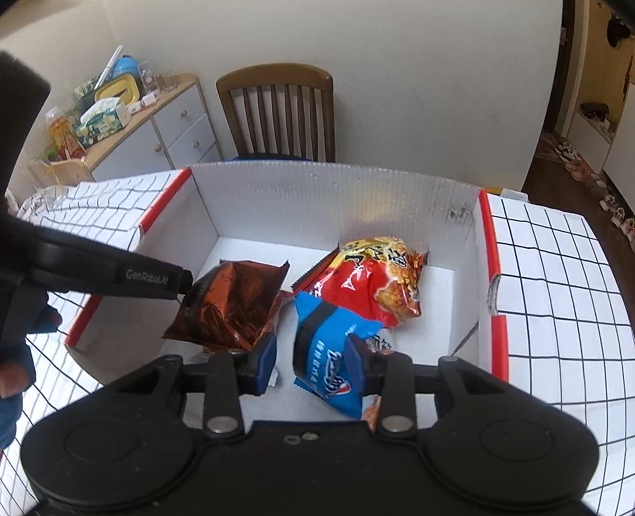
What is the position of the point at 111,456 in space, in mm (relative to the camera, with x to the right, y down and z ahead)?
(-38, 36, 39)

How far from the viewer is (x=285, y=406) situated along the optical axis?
22.1 centimetres

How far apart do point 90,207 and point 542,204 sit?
209.5 centimetres

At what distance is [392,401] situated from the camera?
66mm

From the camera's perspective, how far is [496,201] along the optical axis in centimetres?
33.7

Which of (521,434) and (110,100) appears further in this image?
(110,100)

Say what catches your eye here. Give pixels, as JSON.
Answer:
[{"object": "blue packet", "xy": [326, 357]}]

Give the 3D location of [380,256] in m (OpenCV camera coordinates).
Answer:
(0.053, -0.011, 0.223)

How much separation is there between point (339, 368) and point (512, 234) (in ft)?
0.997

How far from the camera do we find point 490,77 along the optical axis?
673 mm

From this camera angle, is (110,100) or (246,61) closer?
(110,100)

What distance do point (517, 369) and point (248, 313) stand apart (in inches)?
9.45

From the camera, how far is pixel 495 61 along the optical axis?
62.0cm

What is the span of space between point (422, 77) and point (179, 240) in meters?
0.904

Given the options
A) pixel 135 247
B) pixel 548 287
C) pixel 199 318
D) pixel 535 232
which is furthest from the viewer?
pixel 535 232

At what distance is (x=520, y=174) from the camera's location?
0.919m

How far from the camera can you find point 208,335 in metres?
0.193

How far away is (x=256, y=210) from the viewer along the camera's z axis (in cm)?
29.5
